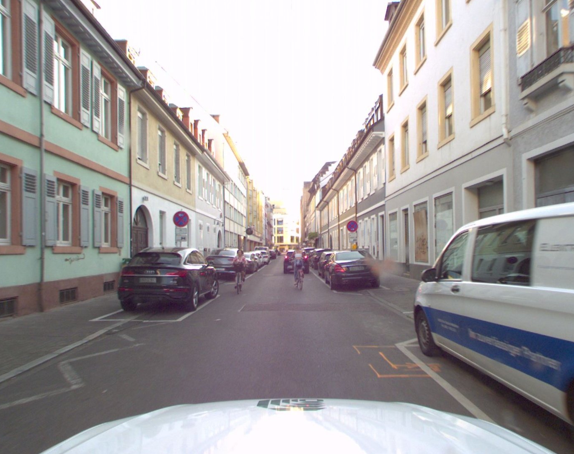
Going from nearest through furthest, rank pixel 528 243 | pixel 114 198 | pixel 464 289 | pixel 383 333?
pixel 528 243
pixel 464 289
pixel 383 333
pixel 114 198

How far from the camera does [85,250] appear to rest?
12.1 meters

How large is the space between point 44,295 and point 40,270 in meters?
0.61

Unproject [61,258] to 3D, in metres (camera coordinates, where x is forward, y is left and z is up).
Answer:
(10.78, 6.03, -0.82)

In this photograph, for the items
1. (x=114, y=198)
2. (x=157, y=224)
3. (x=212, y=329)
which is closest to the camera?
(x=212, y=329)

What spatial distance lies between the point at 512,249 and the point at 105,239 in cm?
1359

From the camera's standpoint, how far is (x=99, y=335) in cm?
736

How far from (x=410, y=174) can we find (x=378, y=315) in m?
10.5

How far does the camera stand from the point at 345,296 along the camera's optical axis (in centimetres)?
1346

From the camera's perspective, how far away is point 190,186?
1011 inches

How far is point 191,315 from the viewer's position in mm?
9637

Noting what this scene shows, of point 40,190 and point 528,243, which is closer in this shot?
point 528,243

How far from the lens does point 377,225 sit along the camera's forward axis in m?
25.3

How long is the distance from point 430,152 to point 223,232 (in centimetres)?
2466

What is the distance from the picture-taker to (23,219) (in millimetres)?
9236

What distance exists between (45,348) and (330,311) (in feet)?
20.0

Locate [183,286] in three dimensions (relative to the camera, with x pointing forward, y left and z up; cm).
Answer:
(975, 251, -142)

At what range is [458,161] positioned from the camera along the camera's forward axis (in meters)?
13.1

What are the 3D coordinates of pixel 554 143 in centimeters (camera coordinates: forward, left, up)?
(855, -553, 169)

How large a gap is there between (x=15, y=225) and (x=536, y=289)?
10.00 metres

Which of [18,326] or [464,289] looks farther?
[18,326]

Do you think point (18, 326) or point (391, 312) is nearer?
point (18, 326)

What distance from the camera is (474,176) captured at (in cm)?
1207
